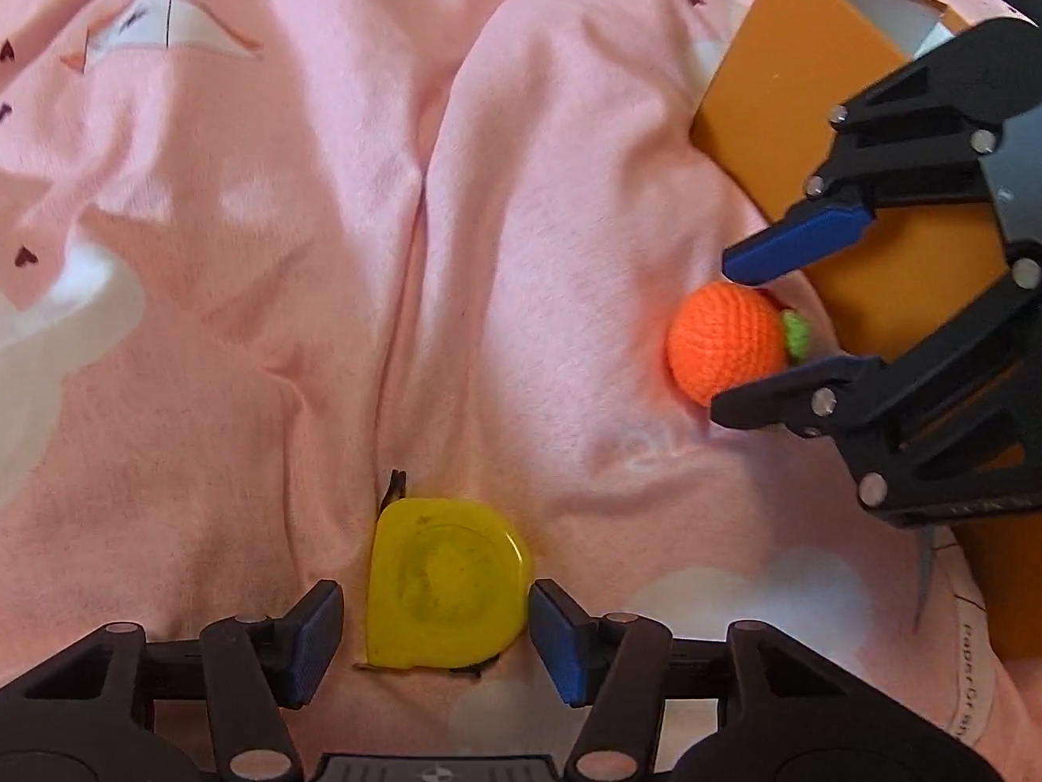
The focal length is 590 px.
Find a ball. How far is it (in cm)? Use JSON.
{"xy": [726, 341], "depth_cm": 16.2}
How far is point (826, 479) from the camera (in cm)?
16.6
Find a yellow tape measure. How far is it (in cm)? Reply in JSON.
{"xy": [446, 598], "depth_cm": 17.4}
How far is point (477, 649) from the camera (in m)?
0.17
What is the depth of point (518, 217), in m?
0.19
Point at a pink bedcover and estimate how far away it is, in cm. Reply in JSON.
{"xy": [197, 321], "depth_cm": 18.3}
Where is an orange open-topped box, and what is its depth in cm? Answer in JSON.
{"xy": [797, 84], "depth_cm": 16.7}
